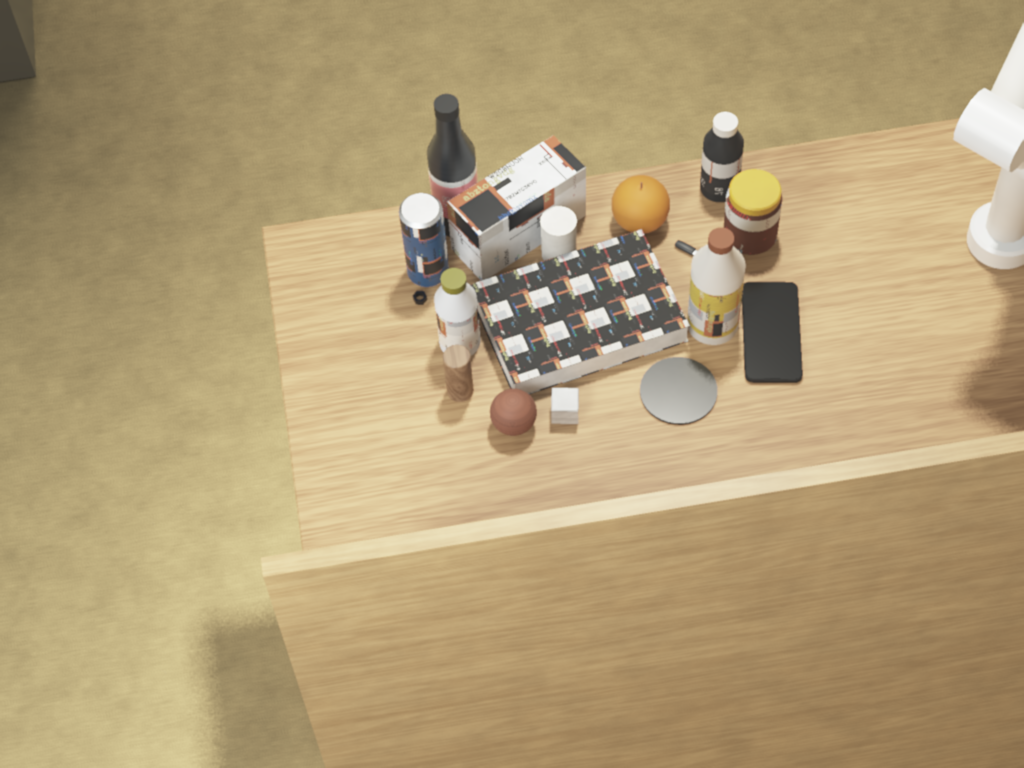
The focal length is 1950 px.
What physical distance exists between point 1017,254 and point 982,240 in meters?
0.046

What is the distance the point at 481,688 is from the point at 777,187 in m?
0.737

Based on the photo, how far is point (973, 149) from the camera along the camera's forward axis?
2.126 m

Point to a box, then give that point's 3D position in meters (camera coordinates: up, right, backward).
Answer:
(514, 207), at (0.217, 0.003, -2.390)

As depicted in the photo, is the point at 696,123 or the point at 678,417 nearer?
the point at 678,417

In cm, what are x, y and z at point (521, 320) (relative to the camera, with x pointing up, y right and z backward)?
(7.8, 1.2, -238.1)

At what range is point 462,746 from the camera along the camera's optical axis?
2234 mm

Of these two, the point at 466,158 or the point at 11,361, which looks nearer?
the point at 466,158

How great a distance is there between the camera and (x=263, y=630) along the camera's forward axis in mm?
3054

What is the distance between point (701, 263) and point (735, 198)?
5.66 inches

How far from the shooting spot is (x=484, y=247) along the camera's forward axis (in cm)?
239.9

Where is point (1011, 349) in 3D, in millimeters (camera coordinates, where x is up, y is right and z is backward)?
(42, 610, -2377)

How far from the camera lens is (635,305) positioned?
2387 mm

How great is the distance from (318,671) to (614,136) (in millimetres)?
1764

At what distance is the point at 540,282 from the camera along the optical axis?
94.88 inches

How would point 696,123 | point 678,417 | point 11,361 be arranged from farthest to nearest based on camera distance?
point 696,123
point 11,361
point 678,417

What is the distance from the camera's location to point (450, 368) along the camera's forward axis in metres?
2.301

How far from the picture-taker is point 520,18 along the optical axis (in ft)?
12.143
